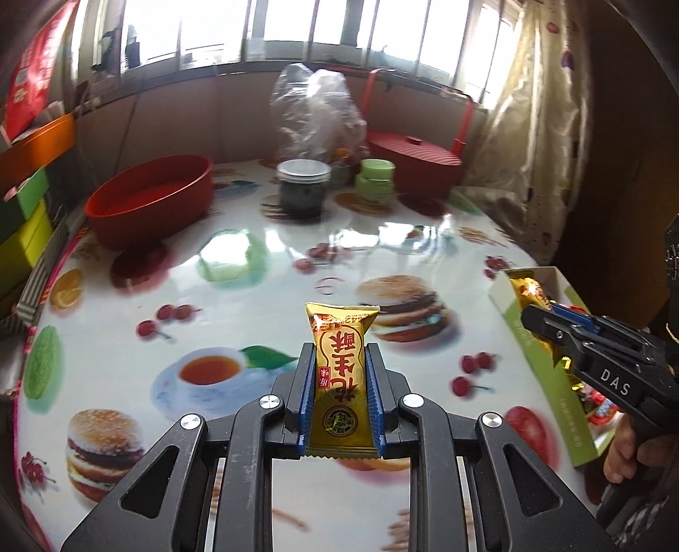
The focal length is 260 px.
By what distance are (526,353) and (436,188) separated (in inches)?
13.39

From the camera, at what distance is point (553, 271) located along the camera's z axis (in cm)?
29.3

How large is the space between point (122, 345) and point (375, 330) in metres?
0.236

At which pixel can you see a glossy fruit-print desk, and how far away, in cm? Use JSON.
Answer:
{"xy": [238, 263], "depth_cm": 26.4}

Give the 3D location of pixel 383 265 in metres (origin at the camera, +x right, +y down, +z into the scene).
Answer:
(0.052, -0.022, 0.291)

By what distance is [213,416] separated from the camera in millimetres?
154

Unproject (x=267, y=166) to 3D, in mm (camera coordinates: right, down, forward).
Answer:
(-137, -234, 464)

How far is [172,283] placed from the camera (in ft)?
0.759

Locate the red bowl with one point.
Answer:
(153, 199)

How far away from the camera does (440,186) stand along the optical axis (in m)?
0.443

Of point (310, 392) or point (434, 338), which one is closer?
point (310, 392)

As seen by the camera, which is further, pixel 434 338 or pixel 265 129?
pixel 265 129

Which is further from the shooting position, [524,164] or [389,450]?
[524,164]

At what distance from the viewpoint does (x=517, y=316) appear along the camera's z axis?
0.232 m

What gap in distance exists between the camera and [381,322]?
9.24 inches

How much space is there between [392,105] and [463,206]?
30.9 cm

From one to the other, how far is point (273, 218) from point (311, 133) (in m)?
0.157

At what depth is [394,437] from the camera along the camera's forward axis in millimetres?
68

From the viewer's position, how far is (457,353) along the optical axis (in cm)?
21.8
